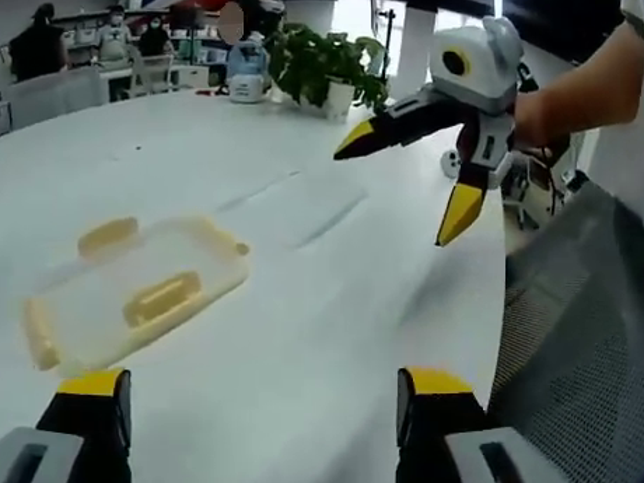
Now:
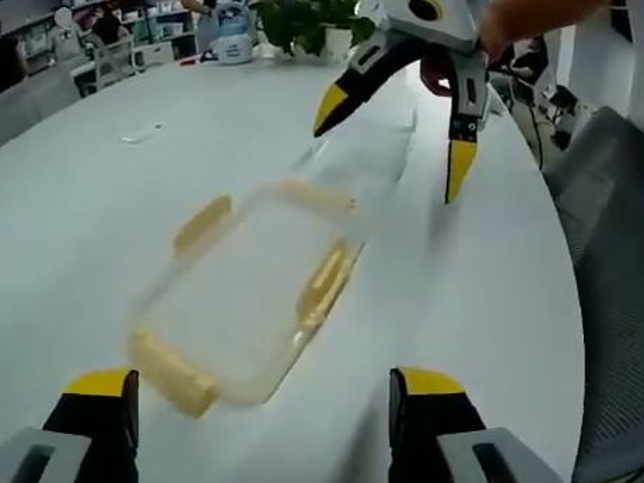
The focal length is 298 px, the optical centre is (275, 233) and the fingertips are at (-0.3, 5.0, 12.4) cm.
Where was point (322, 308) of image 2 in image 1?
[156, 324]
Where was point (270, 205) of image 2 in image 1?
[176, 235]
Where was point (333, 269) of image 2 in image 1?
[173, 294]
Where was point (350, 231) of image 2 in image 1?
[225, 271]
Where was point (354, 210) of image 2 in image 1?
[247, 255]
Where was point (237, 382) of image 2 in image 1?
[78, 359]
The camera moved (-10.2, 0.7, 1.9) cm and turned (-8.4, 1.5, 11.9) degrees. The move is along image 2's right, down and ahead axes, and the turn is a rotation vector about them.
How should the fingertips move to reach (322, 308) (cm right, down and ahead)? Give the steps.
Match in image 1: (156, 324)
Lens distortion: too large to triangulate
Estimated depth ≈ 17.0 cm
Right of the camera ≈ 2.8 cm
Down from the camera ≈ 4.4 cm
Offset = (right, down, depth) - fingertips = (2.8, 4.4, 17.0) - (-0.3, 5.0, 12.4) = (3.1, -0.6, 4.6) cm
If I closed now, would that point be between the fingertips? no
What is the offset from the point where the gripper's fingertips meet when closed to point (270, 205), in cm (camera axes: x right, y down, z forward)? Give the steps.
Match in image 1: (176, 235)
Lens distortion: small
Corrected for the turn = (176, 235) rotated by (8.4, -1.5, -11.9) degrees = (165, 213)
Shift in x = 165 - 270 = -105 px
Pixels from centre = 165 - 275 = -110 px
Depth = (focal length * move right - pixels from centre * move ahead) / shift = (298 * (-10.2) - (-110) * 1.9) / (-105) = (-3039.6 - (-209)) / (-105) = -2830.6 / (-105) = 27.0 cm
Right of the camera = (x - centre x) * depth / focal length = (270 - 275) * 27.0 / 298 = -0.5 cm
Down from the camera = (y - centre y) * depth / focal length = (205 - 233) * 27.0 / 298 = -2.5 cm
Offset = (right, down, depth) - fingertips = (-0.5, -2.5, 27.0) - (-0.3, 5.0, 12.4) = (-0.2, -7.5, 14.6) cm
If I closed now, would that point be between the fingertips? no
